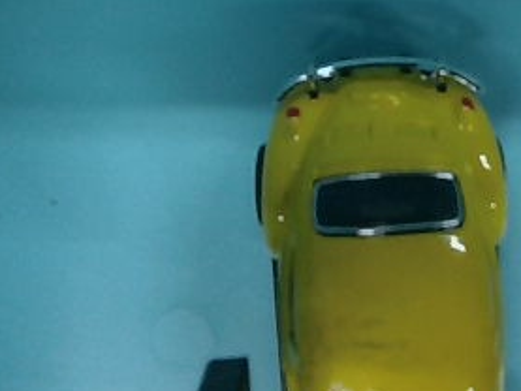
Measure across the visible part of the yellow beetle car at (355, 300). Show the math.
Physical span ≈ 4.0 cm
Endpoints: (277, 304), (501, 295)
Span in the image = √((501 - 277)² + (304 - 295)²) = 224 px
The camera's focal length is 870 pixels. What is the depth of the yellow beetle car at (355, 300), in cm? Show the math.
Distance from the camera = focal length · physical span / span in the image = 870 · 4.0 / 224 = 15.5 cm
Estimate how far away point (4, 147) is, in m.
0.185
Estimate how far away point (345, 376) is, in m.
0.150
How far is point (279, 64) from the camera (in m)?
0.183
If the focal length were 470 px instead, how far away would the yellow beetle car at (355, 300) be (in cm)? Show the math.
Distance from the camera = focal length · physical span / span in the image = 470 · 4.0 / 224 = 8.4 cm
